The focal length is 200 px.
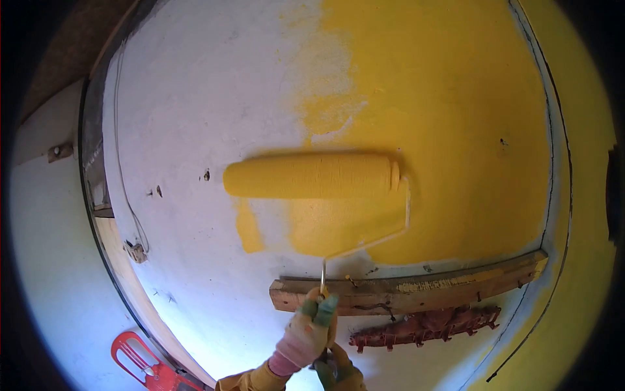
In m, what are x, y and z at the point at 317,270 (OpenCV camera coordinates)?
(0.002, 0.132, 0.336)

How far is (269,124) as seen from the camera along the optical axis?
28.6cm

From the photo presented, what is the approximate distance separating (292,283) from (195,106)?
1.251 feet

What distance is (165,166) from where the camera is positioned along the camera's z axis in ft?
1.185

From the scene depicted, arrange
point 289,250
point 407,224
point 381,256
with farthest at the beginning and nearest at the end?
point 289,250, point 381,256, point 407,224

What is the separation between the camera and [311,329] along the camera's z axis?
20.9 cm

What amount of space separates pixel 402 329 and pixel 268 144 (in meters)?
0.435

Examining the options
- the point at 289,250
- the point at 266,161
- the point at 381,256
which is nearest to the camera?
the point at 266,161

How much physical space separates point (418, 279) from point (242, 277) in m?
0.352

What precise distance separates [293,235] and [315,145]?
0.495 ft

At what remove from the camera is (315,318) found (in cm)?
22.0

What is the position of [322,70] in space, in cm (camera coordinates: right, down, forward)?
(1.0, -17.9, 24.7)

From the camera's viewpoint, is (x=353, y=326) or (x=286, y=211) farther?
(x=353, y=326)

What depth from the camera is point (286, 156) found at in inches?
10.57

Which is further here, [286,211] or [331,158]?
[286,211]

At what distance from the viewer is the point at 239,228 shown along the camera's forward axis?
35.1 centimetres

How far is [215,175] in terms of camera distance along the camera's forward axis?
0.335 metres

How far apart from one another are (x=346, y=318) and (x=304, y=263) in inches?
6.50

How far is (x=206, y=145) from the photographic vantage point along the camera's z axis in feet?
1.054

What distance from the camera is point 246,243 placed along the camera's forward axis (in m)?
0.356

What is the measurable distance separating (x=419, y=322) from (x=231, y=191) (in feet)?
1.378

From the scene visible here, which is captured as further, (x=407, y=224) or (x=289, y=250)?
(x=289, y=250)

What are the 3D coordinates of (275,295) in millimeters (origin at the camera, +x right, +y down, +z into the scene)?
(-73, 178, 322)
